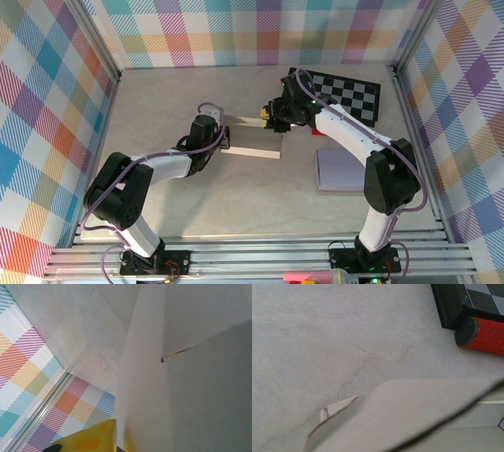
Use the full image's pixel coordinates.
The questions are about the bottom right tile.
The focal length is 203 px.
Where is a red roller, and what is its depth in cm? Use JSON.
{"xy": [490, 338], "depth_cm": 24.9}
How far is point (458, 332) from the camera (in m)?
0.274
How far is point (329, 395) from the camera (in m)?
0.194
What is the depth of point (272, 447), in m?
0.161
